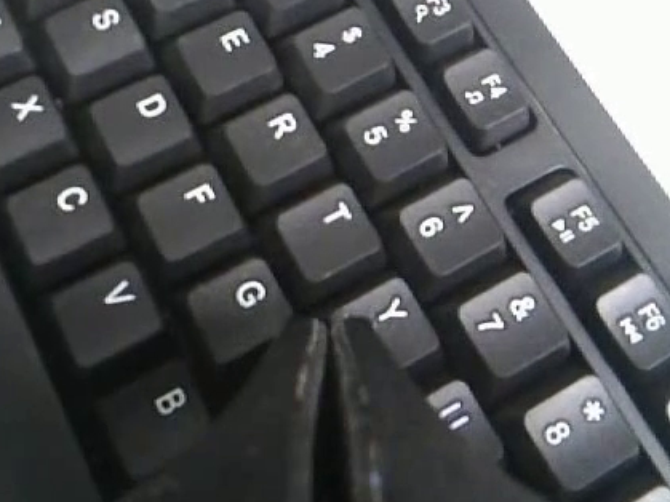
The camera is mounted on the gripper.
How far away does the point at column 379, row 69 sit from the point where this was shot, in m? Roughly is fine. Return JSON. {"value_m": 0.14}
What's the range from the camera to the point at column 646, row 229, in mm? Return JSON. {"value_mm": 138}
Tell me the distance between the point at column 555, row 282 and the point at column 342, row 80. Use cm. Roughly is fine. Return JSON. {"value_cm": 5}
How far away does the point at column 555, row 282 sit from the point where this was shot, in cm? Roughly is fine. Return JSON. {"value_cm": 13}
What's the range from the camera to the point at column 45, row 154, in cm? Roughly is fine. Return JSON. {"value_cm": 13}
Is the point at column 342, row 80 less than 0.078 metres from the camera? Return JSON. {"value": false}
